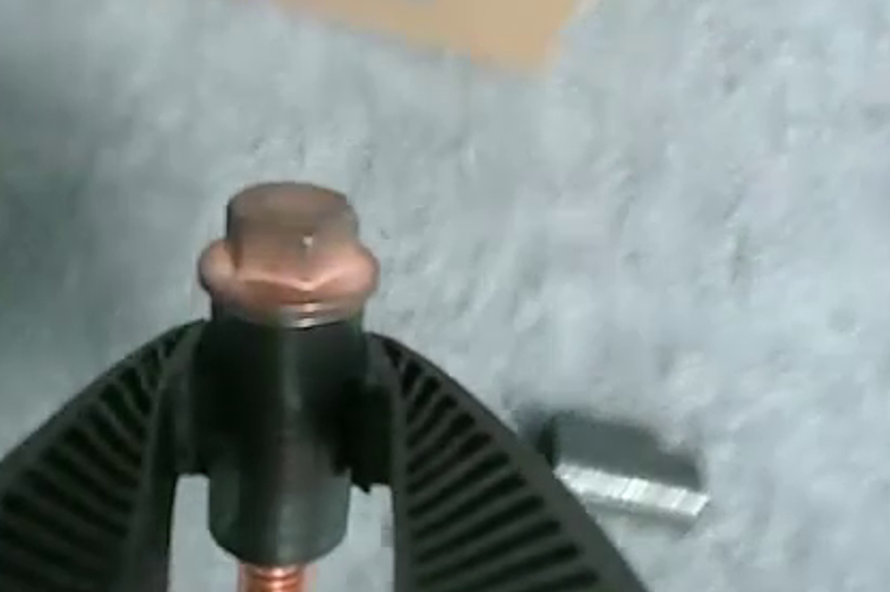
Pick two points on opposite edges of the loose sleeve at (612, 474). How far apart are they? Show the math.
Actual span: about 2.1 cm
Opposite edges: (605, 512), (623, 420)
Span in the image = sqrt((623 - 605)^2 + (512 - 420)^2) = 94 px
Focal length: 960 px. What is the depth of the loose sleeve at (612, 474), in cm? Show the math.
Distance from the camera = focal length * actual span / span in the image = 960 * 2.1 / 94 = 21.4 cm
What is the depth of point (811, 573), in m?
0.217
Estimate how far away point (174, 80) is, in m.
0.243
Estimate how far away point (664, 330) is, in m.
0.233
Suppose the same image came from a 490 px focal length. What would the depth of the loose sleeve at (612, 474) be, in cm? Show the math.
Distance from the camera = focal length * actual span / span in the image = 490 * 2.1 / 94 = 10.9 cm
